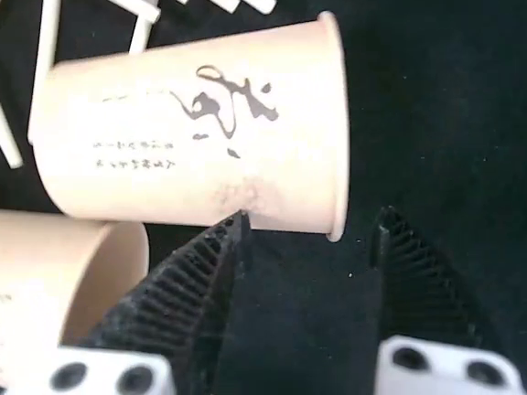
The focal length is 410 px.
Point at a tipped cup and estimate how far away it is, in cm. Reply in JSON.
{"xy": [188, 139], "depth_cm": 13.2}
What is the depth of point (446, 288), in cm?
9.7
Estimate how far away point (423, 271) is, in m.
0.10
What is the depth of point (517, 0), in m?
0.17
